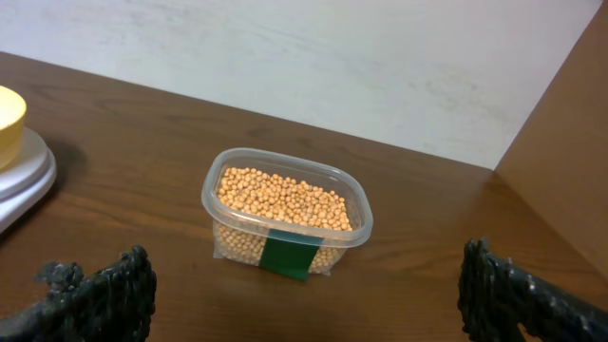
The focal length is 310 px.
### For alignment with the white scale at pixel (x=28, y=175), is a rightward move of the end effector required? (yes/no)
No

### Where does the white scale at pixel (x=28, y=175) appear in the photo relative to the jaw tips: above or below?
Above

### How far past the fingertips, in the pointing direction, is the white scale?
16.2 cm

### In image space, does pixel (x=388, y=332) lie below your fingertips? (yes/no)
Yes

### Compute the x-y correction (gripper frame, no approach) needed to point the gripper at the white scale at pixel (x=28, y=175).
23.4 cm left and 4.2 cm down

